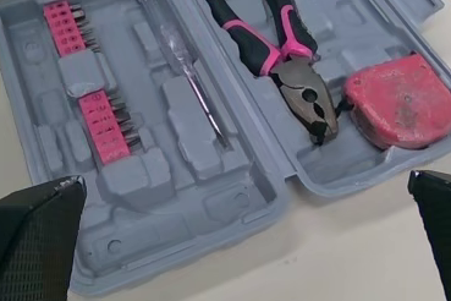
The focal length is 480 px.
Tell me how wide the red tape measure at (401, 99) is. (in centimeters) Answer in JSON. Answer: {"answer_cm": 6.0}
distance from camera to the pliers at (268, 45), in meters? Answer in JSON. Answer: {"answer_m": 0.302}
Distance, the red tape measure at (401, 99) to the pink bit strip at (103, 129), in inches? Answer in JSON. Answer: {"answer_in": 6.9}
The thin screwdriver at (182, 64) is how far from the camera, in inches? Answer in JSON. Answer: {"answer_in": 11.8}
